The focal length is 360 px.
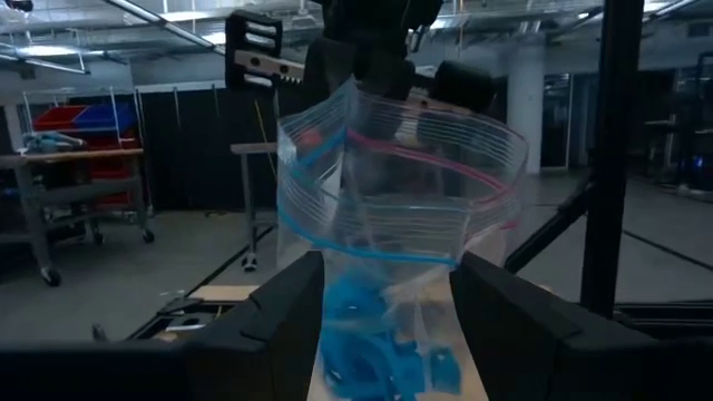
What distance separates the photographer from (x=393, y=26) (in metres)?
0.254

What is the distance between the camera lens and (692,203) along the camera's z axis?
4371mm

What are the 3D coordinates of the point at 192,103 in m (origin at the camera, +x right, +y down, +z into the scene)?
(-2.132, -1.287, 4.585)

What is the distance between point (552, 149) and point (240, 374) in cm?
605.5

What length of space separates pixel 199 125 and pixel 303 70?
4.874 meters

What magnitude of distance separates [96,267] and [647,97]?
22.381 ft

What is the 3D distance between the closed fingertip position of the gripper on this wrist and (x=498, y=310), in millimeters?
38

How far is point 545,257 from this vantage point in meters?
3.019

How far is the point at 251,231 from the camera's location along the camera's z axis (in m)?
3.129

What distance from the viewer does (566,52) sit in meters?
5.171

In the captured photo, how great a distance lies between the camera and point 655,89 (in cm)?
483.2

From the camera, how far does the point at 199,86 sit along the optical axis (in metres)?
4.554

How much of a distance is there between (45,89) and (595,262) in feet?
20.308

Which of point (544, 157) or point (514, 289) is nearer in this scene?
point (514, 289)

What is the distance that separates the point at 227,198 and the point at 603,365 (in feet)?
16.594

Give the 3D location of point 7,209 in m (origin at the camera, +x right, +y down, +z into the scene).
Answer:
(-2.982, 0.054, 3.028)

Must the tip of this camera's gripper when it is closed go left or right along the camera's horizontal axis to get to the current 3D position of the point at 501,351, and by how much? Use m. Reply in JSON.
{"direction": "right", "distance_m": 0.021}

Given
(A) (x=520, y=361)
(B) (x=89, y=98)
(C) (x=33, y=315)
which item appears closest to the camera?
(A) (x=520, y=361)

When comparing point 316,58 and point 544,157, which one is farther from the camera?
point 544,157

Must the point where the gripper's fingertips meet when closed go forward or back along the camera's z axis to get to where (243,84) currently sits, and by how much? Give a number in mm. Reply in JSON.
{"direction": "forward", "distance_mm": 147}

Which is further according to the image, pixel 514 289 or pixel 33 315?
pixel 33 315

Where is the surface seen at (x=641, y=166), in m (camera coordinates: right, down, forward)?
(4.059, -0.534, 5.128)

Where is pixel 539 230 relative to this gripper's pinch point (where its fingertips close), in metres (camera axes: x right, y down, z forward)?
(0.274, 0.022, 0.454)

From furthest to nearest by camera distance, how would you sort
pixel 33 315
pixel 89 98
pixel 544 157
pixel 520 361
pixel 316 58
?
pixel 544 157 > pixel 89 98 > pixel 33 315 > pixel 316 58 > pixel 520 361

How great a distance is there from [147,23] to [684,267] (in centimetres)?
609.6

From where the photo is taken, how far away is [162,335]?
22.94 inches

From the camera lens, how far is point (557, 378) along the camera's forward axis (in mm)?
60
